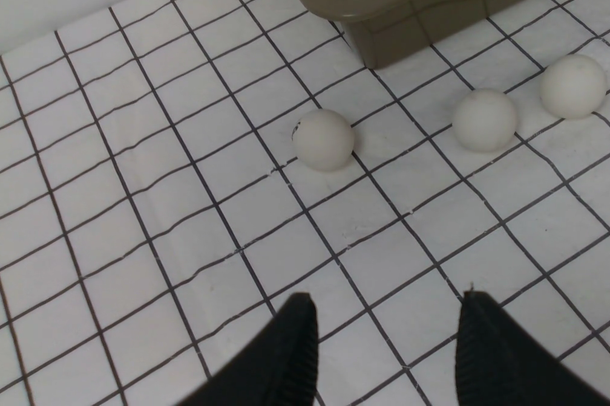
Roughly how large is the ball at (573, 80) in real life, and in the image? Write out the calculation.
Real size ≈ 3.9 cm
Endpoints: (573, 55), (573, 118)
Size in pixels = 118 − 55 = 63 px
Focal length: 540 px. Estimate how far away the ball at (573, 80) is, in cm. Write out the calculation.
Distance from the camera = focal length × real size ÷ size in pixels = 540 × 3.9 ÷ 63 = 33.4 cm
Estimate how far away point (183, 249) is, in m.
0.35
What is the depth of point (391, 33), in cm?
35.8
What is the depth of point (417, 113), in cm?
37.6
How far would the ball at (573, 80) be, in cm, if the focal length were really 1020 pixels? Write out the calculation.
Distance from the camera = focal length × real size ÷ size in pixels = 1020 × 3.9 ÷ 63 = 63.1 cm
